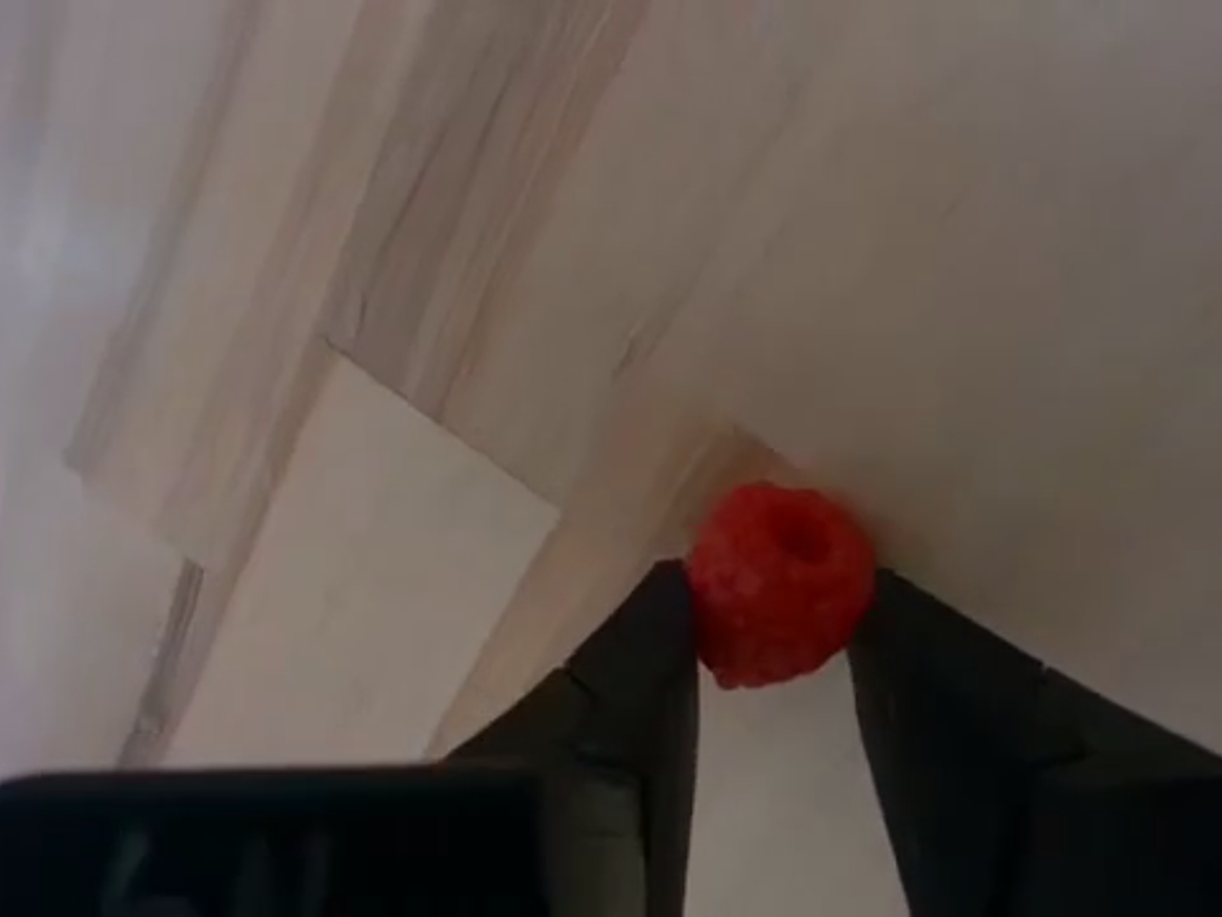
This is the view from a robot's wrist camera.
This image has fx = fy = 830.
Q: Measure the red raspberry at [775, 584] to the wooden tabletop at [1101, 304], straight line. Give it in m. Round it. Format: JSON
A: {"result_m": 0.05}
Q: Before I pick it up, is the red raspberry wider than 0.05 m? Format: JSON
A: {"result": false}
Q: What's the depth to the red raspberry? Give it in m. Round it. Format: JSON
A: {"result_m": 0.09}
